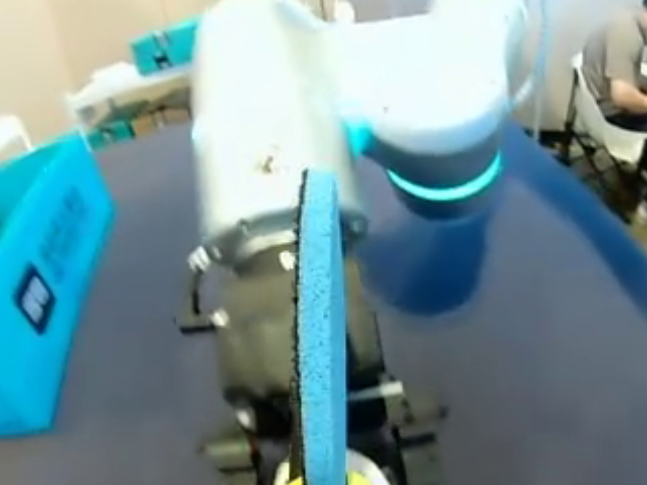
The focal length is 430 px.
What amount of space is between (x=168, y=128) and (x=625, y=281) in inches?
32.62

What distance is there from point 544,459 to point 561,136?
2.17 meters

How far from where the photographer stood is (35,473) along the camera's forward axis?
10.66 inches

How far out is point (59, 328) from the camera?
374 mm

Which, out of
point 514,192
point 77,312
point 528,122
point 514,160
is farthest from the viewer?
point 528,122

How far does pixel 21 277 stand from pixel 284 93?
0.29 m

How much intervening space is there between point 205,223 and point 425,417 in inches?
6.01

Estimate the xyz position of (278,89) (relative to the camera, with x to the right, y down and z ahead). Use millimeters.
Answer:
(-26, -88, 234)

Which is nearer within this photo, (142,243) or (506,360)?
(506,360)

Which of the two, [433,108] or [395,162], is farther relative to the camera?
[395,162]

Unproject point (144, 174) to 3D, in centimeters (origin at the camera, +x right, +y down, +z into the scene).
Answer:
(-29.7, -12.1, 66.9)

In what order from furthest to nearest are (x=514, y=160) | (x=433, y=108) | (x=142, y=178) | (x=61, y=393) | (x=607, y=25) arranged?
(x=607, y=25)
(x=142, y=178)
(x=514, y=160)
(x=61, y=393)
(x=433, y=108)

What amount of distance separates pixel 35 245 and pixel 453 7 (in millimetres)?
423

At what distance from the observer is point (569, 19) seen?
5.207 ft

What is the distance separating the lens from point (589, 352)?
304 mm

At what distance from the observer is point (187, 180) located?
623 millimetres

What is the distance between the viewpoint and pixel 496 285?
1.241ft

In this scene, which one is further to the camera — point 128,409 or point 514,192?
point 514,192

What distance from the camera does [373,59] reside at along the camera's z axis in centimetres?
25.2

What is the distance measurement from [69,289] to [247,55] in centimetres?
33.1

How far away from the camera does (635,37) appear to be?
1.22 m

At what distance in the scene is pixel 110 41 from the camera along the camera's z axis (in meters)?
1.93

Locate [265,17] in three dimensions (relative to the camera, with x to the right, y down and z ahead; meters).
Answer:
(-0.038, -0.153, 0.257)
